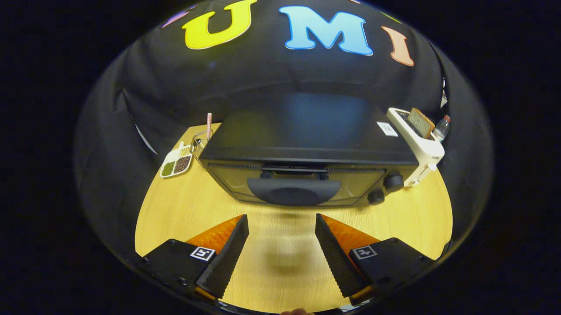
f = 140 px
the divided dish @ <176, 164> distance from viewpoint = 15.9 inches
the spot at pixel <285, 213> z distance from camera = 11.0 inches
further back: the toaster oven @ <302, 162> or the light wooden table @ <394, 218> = the light wooden table
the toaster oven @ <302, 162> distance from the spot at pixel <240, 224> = 3.9 inches
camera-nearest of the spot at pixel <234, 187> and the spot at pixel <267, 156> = the spot at pixel <267, 156>
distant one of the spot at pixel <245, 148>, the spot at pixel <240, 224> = the spot at pixel <245, 148>
